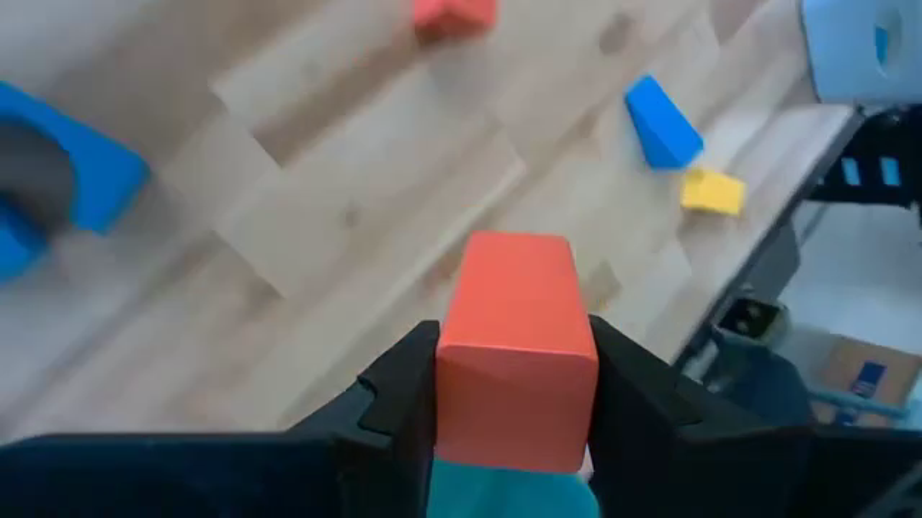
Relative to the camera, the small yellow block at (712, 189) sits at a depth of 36.8 centimeters.
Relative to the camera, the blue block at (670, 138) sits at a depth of 32.3 centimeters.
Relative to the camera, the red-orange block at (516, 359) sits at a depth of 8.3 centimeters.
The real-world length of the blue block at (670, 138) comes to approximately 6.4 centimeters.
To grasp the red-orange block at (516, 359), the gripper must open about 2.8 centimeters.
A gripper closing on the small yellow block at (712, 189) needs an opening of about 3.1 centimeters.
